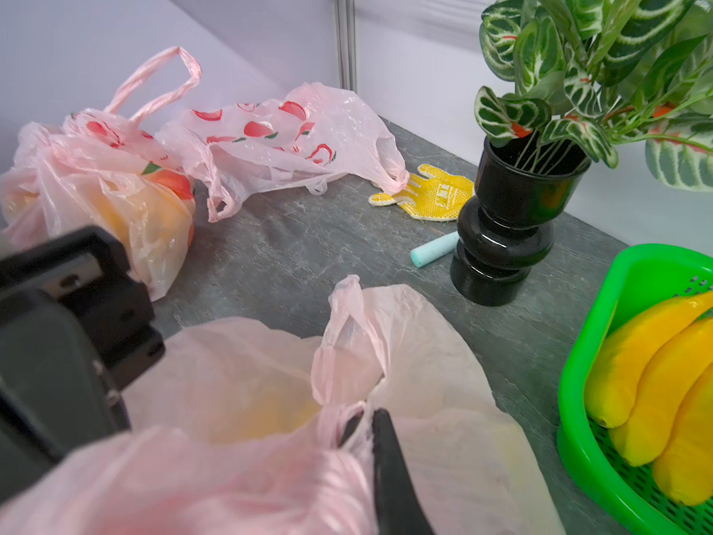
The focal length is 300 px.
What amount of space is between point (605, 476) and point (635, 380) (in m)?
0.127

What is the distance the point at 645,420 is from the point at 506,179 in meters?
0.218

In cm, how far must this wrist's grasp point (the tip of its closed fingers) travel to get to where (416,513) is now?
3.8

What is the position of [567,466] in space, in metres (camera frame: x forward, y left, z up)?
(0.264, -0.188, -0.164)

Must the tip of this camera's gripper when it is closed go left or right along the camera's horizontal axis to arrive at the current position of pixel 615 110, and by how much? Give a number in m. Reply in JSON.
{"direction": "right", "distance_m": 0.175}

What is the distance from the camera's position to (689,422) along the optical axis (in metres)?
0.252

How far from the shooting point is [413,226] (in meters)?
0.473

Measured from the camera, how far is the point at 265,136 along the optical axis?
1.964 ft

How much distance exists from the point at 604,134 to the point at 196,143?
1.552 ft

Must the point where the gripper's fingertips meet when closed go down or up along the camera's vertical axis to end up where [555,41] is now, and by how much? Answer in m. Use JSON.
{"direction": "up", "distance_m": 0.183}

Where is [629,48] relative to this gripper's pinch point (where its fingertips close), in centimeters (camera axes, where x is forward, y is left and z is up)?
(6.8, -15.4, 16.6)

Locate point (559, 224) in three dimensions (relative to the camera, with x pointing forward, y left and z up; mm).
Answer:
(466, -323, 65)

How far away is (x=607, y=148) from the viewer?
0.184 m

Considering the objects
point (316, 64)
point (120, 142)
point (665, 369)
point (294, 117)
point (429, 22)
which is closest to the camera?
point (665, 369)

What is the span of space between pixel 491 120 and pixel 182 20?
54.7 centimetres

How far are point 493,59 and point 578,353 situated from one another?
240mm

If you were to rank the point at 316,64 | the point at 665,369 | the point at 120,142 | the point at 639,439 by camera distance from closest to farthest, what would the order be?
the point at 639,439
the point at 665,369
the point at 120,142
the point at 316,64

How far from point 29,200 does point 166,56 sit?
0.742 feet

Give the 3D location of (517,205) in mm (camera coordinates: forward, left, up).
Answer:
(272, -149, 54)

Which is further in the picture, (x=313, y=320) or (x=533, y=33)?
(x=313, y=320)

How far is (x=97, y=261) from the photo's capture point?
0.390 ft

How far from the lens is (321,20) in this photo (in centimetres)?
64.1

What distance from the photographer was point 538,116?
20.7 centimetres

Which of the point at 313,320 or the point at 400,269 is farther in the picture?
the point at 400,269

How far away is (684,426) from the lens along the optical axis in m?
0.248

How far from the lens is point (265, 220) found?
49.1 cm
